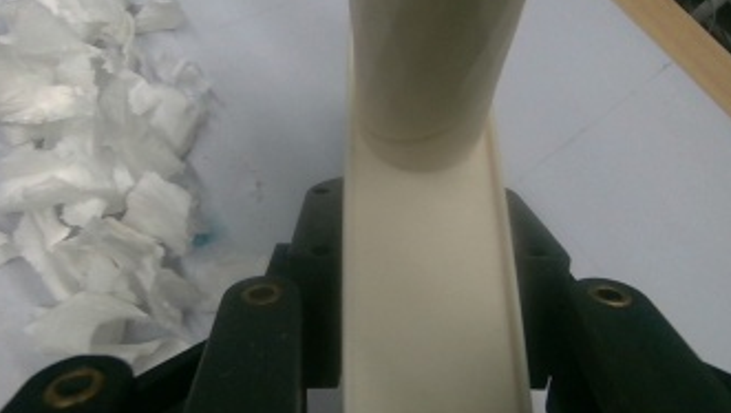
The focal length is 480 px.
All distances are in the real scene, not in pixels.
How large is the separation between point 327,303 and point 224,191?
0.094 m

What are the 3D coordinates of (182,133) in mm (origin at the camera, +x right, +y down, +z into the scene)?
(-63, -25, 166)

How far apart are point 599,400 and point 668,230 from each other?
7.50 inches

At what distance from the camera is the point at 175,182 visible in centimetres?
15.8

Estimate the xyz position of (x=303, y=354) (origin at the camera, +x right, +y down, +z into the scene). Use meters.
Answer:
(-0.008, 0.020, 0.066)

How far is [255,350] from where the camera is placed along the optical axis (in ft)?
0.201

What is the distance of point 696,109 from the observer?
26.0 cm

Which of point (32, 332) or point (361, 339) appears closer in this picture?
point (361, 339)

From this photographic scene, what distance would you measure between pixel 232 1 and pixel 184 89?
51 millimetres

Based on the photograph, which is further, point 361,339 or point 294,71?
point 294,71

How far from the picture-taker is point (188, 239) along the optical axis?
0.495 feet

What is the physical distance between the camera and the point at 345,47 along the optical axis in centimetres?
20.4

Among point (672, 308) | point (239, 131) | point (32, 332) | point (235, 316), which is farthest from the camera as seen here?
point (672, 308)

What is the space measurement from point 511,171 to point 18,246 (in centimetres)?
17.5

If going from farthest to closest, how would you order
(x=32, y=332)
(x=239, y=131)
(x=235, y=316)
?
(x=239, y=131), (x=32, y=332), (x=235, y=316)

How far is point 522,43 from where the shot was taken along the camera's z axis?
0.790 ft

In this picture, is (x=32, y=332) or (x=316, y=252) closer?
(x=316, y=252)

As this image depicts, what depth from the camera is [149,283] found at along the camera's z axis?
0.142 metres

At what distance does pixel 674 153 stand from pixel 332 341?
0.232 m

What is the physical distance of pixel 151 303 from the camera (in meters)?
0.140

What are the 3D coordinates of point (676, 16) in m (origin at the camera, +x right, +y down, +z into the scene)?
(0.219, -0.134, 0.334)

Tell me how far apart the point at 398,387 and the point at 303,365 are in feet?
0.050

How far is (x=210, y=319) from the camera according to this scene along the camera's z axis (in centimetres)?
14.3
